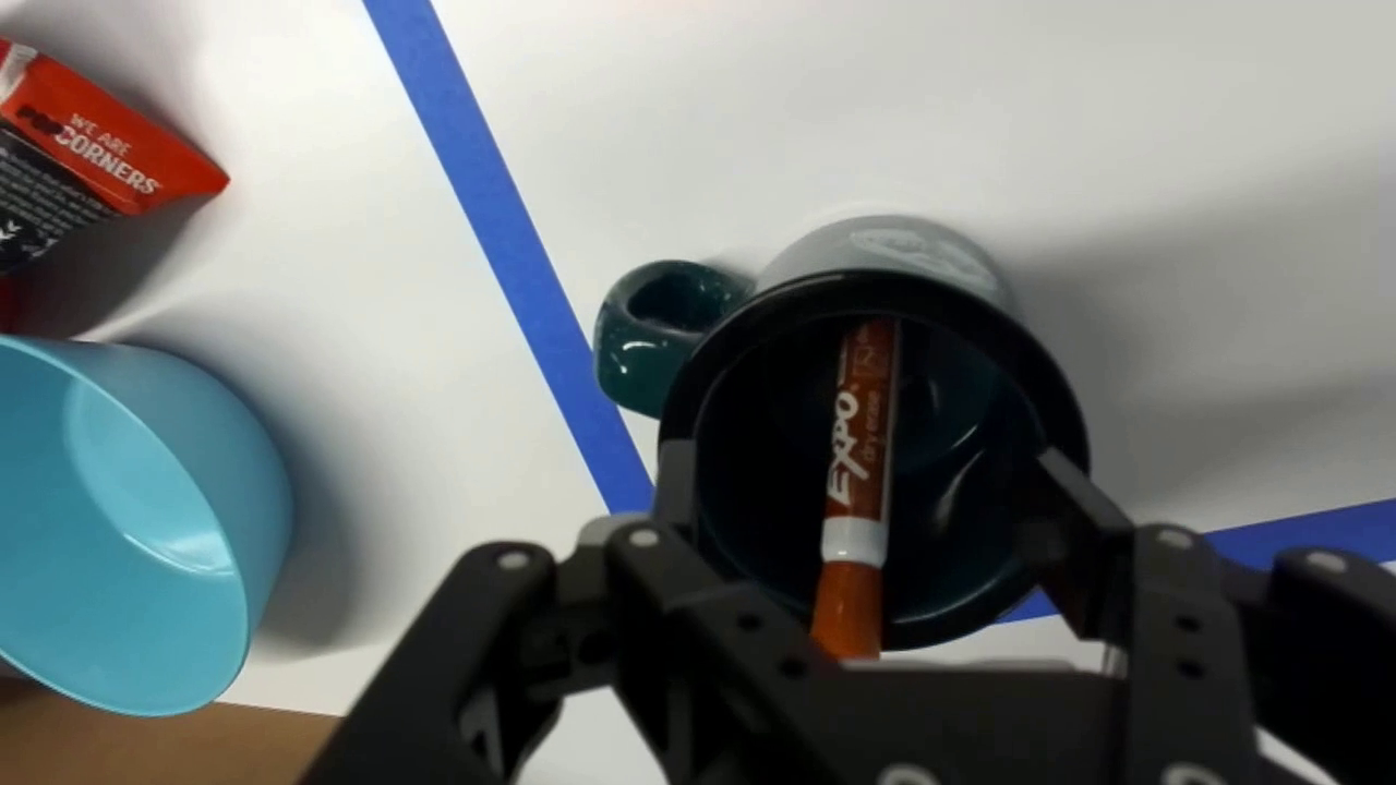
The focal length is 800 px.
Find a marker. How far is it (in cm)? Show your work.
Position in the image: (867, 436)
Endpoints: (826, 487), (890, 492)
Apparent size = sqrt((890 - 826)^2 + (492 - 487)^2) = 64 px
True size ≈ 1.7 cm
Distance = focal length * true size / apparent size = 800 * 1.7 / 64 = 21.2 cm
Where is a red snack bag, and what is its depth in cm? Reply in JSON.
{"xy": [109, 143], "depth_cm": 28.1}
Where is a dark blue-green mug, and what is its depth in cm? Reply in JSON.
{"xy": [982, 601], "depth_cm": 20.2}
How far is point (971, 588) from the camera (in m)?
0.205
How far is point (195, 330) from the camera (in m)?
0.341
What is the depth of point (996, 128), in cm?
23.8
